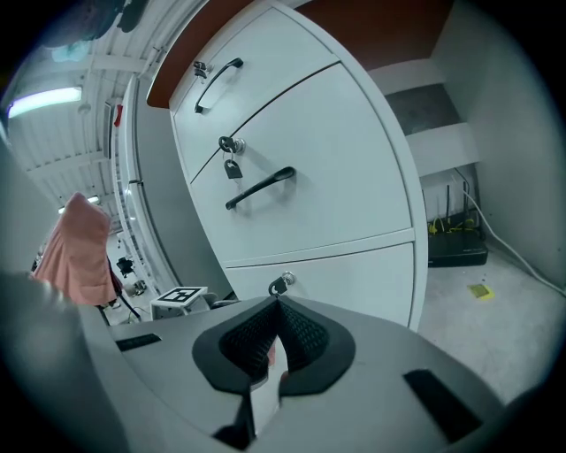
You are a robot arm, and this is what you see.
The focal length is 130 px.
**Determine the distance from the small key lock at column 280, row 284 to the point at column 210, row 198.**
17.4 centimeters.

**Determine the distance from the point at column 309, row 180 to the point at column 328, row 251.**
7.6 centimeters.

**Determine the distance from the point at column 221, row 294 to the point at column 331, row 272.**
60.8 centimeters.

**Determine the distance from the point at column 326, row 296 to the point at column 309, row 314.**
10.2 centimeters.

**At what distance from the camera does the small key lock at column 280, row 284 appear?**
17.5 centimeters.

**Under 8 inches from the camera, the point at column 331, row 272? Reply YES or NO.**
YES.

